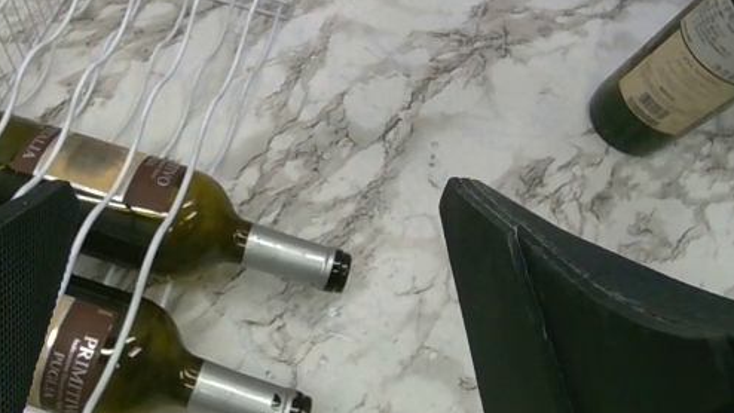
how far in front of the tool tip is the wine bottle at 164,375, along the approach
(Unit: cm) 3.7 centimeters
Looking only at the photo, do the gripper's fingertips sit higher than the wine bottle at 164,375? yes
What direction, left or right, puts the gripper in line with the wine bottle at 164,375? left
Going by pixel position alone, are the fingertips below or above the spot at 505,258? above
